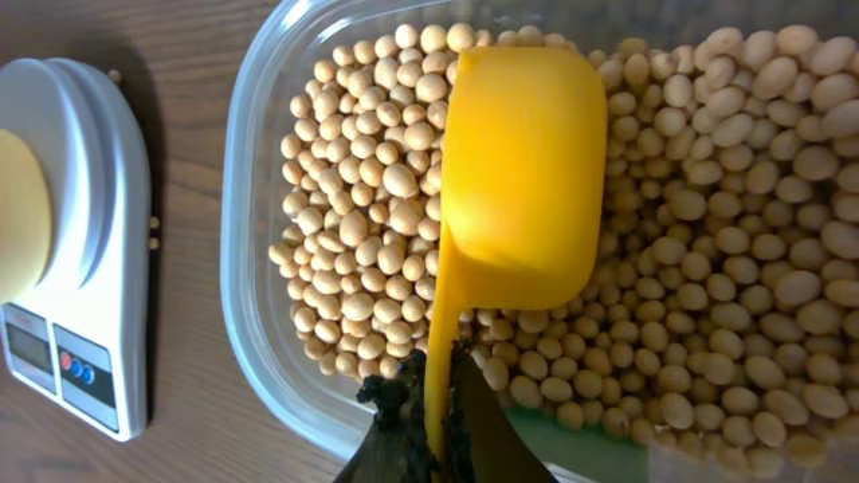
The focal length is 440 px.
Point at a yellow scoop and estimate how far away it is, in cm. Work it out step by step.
Location: (524, 168)
Edges: (441, 250), (593, 262)
Apparent size = sqrt((593 - 441)^2 + (262 - 250)^2) = 152 px
Real size: about 3.1 cm
Distance = focal length * real size / apparent size = 440 * 3.1 / 152 = 9.0 cm
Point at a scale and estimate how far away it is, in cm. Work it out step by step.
Location: (73, 321)
Edges: (75, 62), (75, 413)
Apparent size = 413 - 62 = 351 px
Real size: about 21.8 cm
Distance = focal length * real size / apparent size = 440 * 21.8 / 351 = 27.3 cm
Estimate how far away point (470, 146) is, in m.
0.087
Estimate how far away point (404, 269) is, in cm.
11.1
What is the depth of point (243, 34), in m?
0.216
